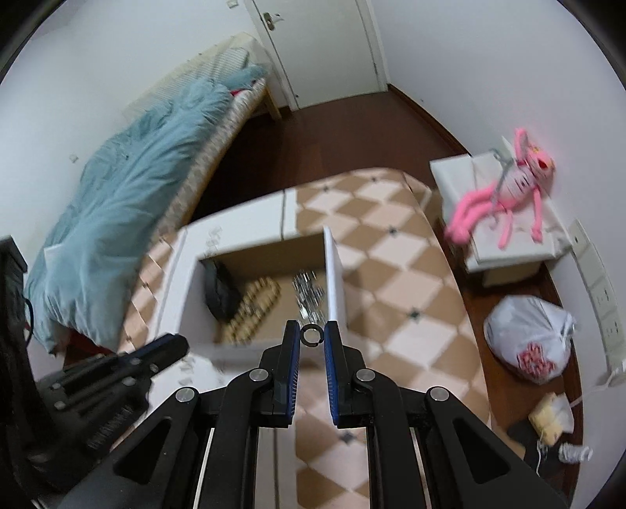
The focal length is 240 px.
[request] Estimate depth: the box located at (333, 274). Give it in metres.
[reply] 0.215 metres
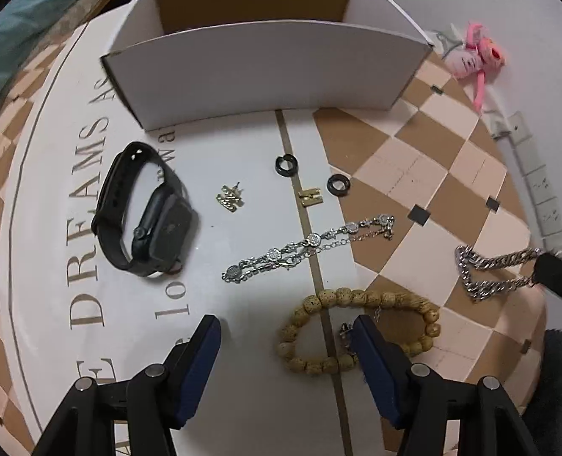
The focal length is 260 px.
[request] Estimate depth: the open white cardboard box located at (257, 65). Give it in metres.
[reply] 0.122 metres
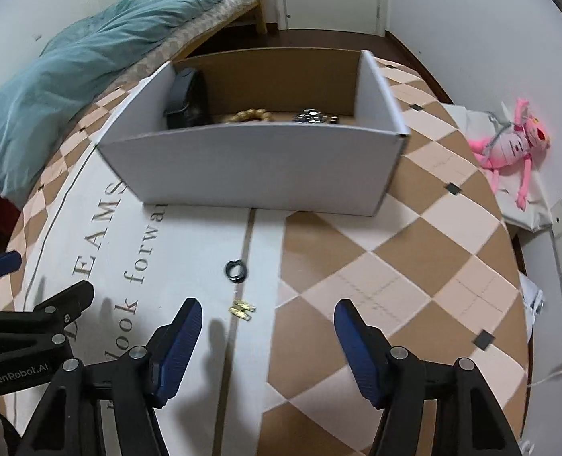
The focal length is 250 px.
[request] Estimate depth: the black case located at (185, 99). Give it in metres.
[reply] 0.168 metres
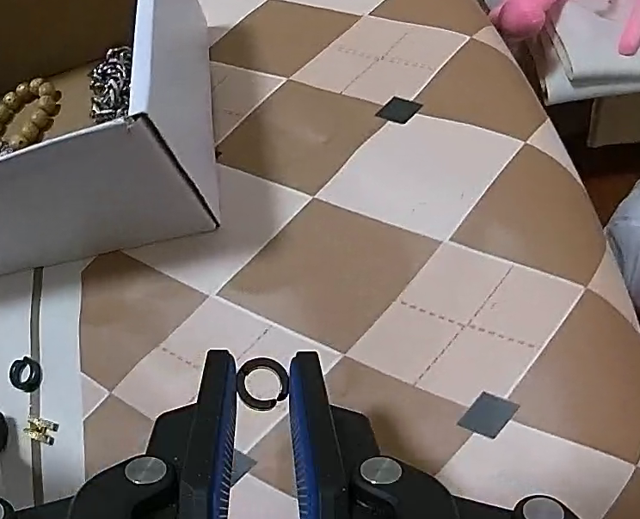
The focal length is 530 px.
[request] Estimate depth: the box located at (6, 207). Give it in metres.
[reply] 0.156 metres
